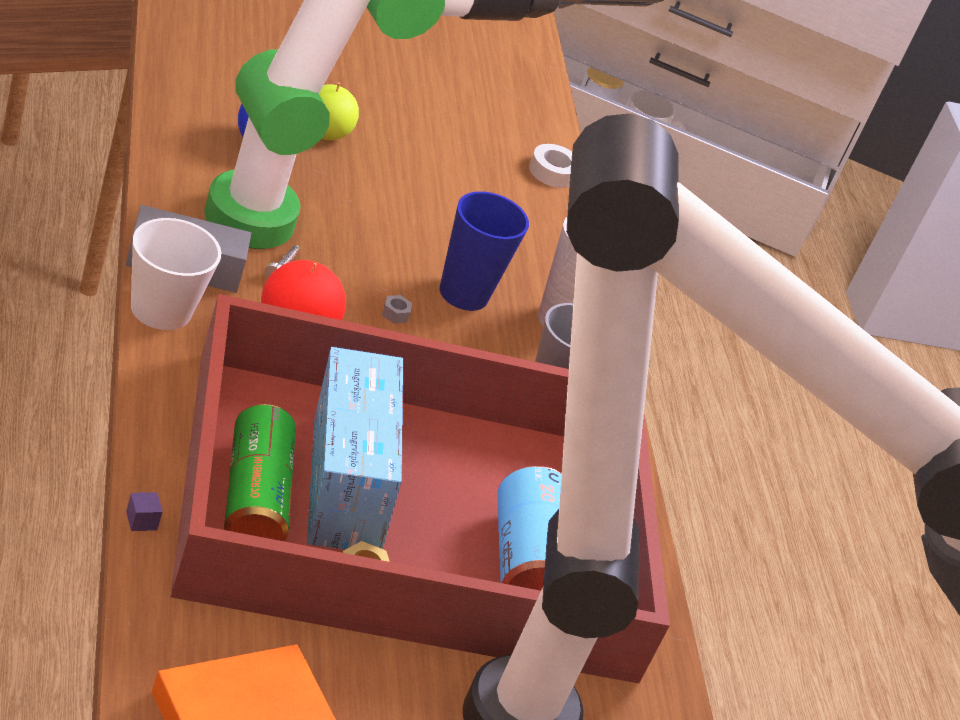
Estimate the distance from the camera to point <556, 163>. Don't use digits.
Answer:
Two hundred twenty-eight centimetres.
Out of the nut at <396, 309> and the box at <356, 450>, which one is the farther away?
Answer:
The nut.
Assess if point <398, 672> is at a larger distance from the camera than point <834, 334>. Write 1 for yes and 0 for no.
Answer:
1
